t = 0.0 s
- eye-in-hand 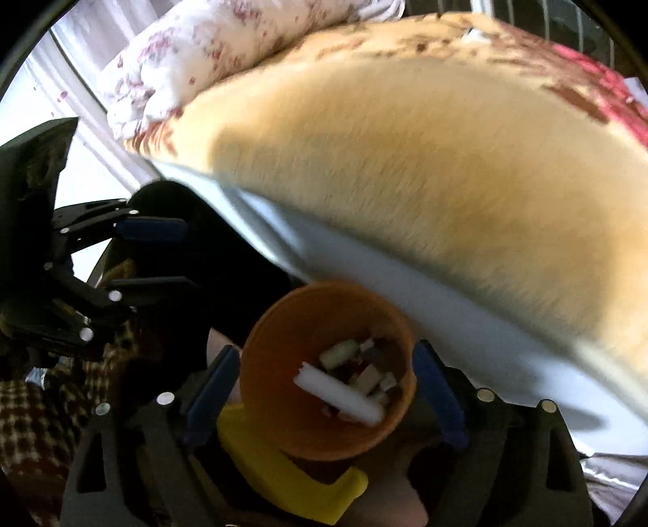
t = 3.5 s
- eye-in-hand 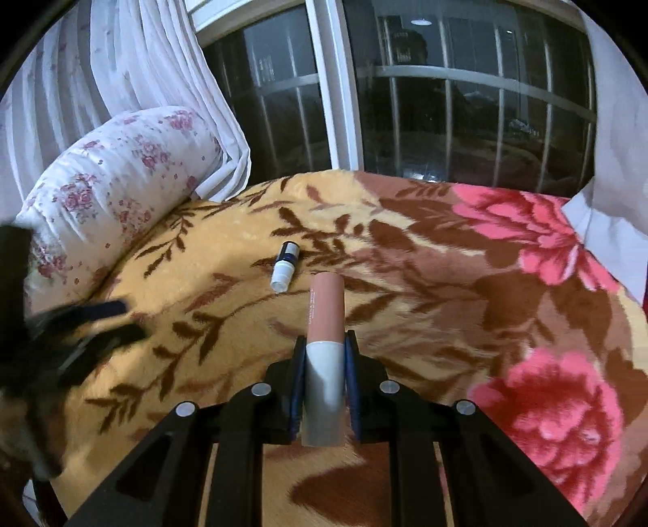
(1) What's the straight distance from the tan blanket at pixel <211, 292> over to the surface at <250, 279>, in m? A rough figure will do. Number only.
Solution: 0.05
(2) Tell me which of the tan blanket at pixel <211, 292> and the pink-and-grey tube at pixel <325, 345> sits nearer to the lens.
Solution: pink-and-grey tube
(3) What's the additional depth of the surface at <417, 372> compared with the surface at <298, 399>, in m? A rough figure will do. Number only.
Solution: 0.09
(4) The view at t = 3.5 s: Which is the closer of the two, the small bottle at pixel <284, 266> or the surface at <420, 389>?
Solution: surface at <420, 389>
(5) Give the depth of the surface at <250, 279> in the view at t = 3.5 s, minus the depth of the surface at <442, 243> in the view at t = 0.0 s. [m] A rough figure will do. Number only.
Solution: 0.19
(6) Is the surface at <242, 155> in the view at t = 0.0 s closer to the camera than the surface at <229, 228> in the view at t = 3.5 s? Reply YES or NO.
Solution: YES.
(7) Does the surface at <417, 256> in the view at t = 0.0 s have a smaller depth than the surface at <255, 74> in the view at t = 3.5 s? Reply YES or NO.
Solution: YES.
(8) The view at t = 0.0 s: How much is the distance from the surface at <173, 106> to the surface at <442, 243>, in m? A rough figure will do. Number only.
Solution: 0.40
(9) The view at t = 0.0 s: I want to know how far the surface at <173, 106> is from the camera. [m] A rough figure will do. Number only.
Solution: 0.25
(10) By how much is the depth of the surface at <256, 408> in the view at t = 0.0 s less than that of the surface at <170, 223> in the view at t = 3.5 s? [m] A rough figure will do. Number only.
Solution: 0.12
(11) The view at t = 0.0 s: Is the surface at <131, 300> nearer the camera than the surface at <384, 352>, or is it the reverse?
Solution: surface at <131, 300>
